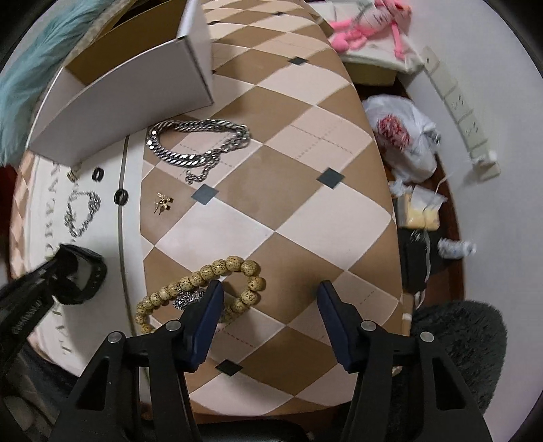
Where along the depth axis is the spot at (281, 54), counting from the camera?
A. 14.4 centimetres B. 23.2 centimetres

A

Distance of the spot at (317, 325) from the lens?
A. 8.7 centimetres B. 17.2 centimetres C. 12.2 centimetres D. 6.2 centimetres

C

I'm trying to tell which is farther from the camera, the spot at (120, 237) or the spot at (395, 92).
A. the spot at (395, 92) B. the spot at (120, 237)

A

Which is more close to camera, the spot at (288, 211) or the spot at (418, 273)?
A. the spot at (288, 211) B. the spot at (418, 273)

A

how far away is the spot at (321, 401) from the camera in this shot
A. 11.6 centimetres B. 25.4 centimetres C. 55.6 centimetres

A

